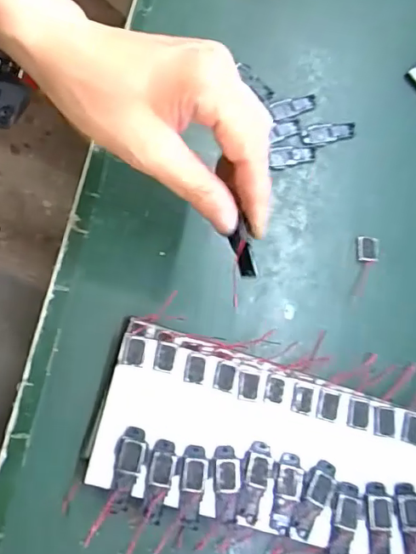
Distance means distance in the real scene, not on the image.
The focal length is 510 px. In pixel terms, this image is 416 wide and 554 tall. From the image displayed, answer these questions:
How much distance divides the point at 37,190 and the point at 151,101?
886 millimetres

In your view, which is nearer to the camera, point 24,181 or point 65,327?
point 65,327

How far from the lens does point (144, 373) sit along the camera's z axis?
0.296 m

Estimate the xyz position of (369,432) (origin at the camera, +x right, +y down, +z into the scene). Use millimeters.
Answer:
(91, 87, 313)

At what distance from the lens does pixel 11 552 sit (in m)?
0.282

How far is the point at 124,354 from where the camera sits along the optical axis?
29.5cm

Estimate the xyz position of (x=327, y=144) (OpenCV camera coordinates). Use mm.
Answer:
(84, -95, 361)

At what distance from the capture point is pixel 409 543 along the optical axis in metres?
0.304

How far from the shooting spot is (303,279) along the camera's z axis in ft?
1.120

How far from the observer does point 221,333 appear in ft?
1.041

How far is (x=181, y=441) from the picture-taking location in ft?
0.960

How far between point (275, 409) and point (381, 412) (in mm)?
63

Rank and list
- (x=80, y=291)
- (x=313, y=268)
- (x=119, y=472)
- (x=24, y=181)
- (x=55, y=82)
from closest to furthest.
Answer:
(x=55, y=82) → (x=119, y=472) → (x=80, y=291) → (x=313, y=268) → (x=24, y=181)

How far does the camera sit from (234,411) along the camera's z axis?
0.301 meters

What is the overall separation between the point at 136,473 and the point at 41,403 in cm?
6.9

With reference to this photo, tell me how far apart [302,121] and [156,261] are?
146 mm

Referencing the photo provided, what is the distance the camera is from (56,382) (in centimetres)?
30.6

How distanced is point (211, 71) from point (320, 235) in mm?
163

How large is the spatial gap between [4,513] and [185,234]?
0.188 m

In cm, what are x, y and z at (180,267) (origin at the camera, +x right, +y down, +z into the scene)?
(-1.8, -0.7, 32.6)

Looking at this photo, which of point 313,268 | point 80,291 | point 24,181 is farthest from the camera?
point 24,181

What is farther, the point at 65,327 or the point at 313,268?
the point at 313,268

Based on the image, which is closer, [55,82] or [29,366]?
[55,82]
